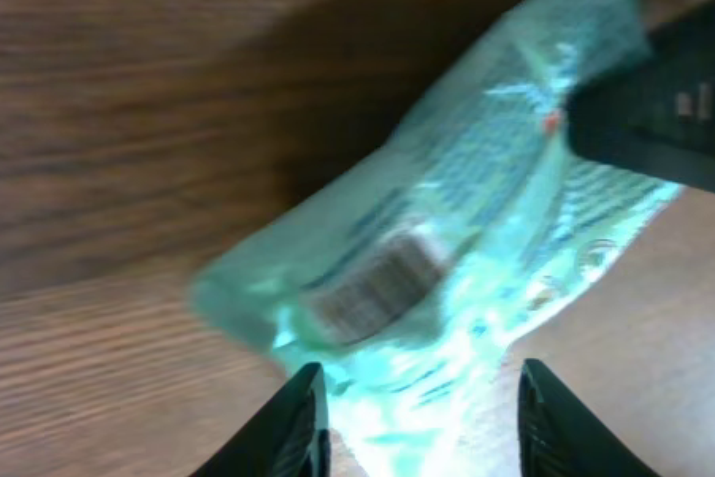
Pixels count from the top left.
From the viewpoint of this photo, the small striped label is 4.0 inches away.
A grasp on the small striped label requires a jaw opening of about 0.5 inches.
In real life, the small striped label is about 1.0 inches long.
